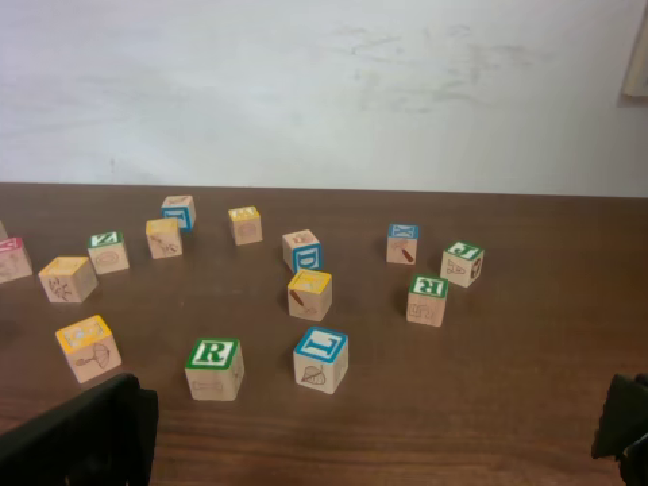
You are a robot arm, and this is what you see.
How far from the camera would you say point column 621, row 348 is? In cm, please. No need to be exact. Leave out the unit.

35

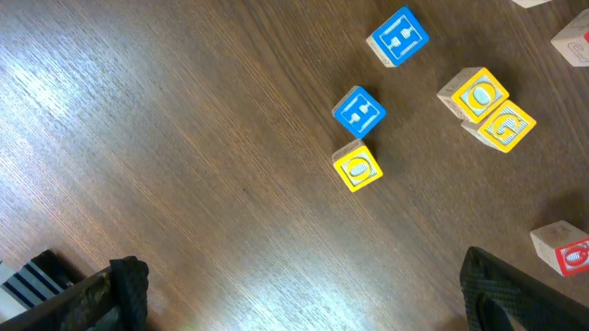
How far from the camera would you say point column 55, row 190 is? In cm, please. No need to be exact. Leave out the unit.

31

